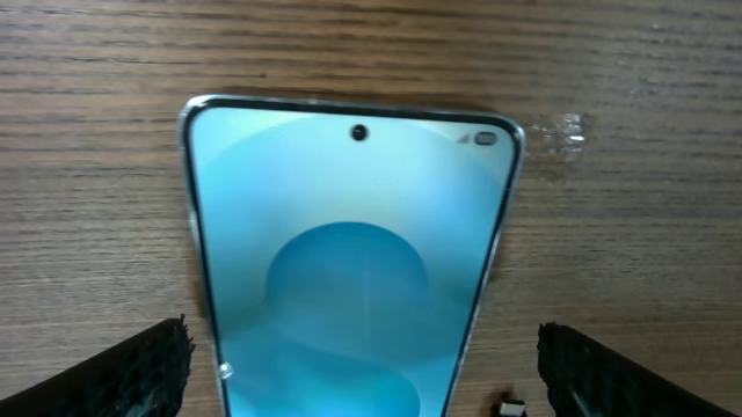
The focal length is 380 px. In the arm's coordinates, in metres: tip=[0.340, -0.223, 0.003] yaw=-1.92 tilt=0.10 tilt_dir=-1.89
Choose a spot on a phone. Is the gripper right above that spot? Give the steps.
Phone: at (351, 192)
Spot straight below the gripper: (365, 324)
Gap right in the image ≈ -0.004 m
Gap up in the image ≈ 0.039 m
Image right, in the arm's axes = (cos(yaw), sin(yaw)) = (cos(-1.92), sin(-1.92)) = (-0.342, -0.940)
Image up, in the arm's axes = (-sin(yaw), cos(yaw)) = (0.940, -0.342)
Move = gap right × image right + gap up × image up = -0.004 × (-0.342, -0.940) + 0.039 × (0.940, -0.342) = (0.038, -0.010) m
Goal = tip + move = (0.340, -0.223) + (0.038, -0.010) = (0.378, -0.233) m
Distance to move = √(0.038² + (-0.010)²) = 0.039 m
Lined up (within 0.02 m)? 0.039 ≥ 0.02, so no
